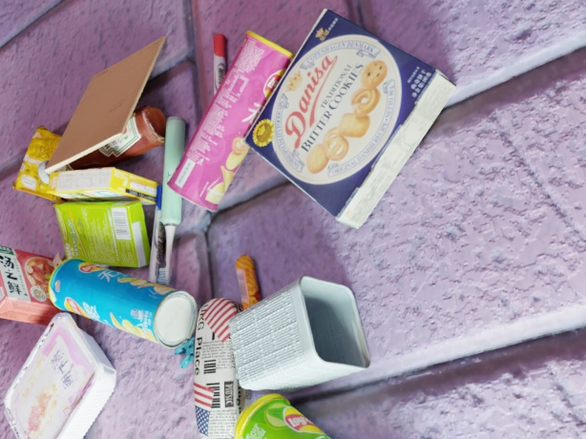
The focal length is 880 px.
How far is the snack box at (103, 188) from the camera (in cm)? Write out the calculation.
Edges: (50, 181), (157, 187)
True size ≈ 14.5 cm
Size in pixels = √((157 - 50)² + (187 - 181)²) = 107 px
Distance from the camera = focal length · true size / size in pixels = 880 · 14.5 / 107 = 119.3 cm
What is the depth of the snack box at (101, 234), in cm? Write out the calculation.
Edges: (60, 235), (148, 236)
True size ≈ 11.8 cm
Size in pixels = √((148 - 60)² + (236 - 235)²) = 88 px
Distance from the camera = focal length · true size / size in pixels = 880 · 11.8 / 88 = 118.0 cm
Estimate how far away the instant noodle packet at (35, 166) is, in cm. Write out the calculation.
Edges: (40, 126), (40, 197)
True size ≈ 10.8 cm
Size in pixels = 197 - 126 = 71 px
Distance from the camera = focal length · true size / size in pixels = 880 · 10.8 / 71 = 133.9 cm
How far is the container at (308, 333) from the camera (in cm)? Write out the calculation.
Edges: (232, 351), (360, 317)
True size ≈ 13.6 cm
Size in pixels = √((360 - 232)² + (351 - 317)²) = 132 px
Distance from the camera = focal length · true size / size in pixels = 880 · 13.6 / 132 = 90.7 cm
